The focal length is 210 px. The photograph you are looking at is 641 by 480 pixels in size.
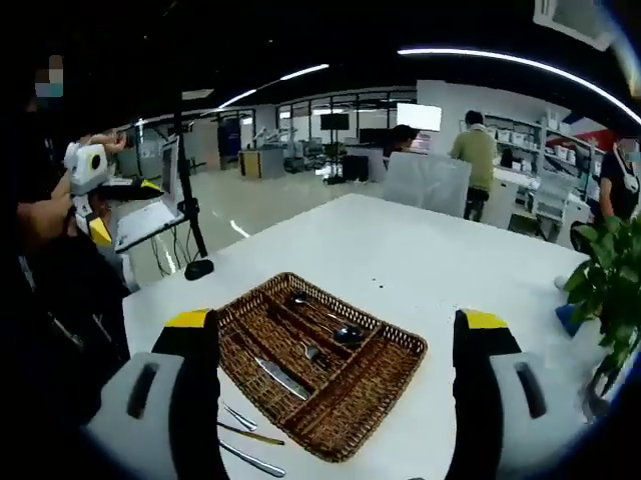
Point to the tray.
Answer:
(345, 427)

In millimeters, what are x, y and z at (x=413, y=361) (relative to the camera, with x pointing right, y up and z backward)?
(140, -242, -288)

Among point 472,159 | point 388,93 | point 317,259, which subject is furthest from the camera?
point 388,93

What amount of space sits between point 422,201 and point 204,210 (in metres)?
3.591

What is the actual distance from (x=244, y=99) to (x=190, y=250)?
5.389 meters

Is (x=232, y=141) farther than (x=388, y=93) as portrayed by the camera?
Yes

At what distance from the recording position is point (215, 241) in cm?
234.8

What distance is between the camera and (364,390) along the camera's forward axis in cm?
25.1

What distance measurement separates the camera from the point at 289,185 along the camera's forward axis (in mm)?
4431

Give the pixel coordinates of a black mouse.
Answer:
(197, 268)

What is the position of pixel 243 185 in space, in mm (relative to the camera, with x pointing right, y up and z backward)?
(-2084, 868, -4658)

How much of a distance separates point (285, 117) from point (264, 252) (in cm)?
635.2

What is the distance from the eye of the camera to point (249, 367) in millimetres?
287

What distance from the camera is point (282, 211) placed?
3.145 meters

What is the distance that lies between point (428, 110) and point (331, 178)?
2584mm

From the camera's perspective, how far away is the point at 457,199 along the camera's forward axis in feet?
2.858

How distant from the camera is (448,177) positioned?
888 mm

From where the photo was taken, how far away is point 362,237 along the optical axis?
0.721 meters

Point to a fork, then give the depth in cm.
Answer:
(311, 351), 32.5 cm

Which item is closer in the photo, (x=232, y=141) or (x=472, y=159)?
(x=472, y=159)
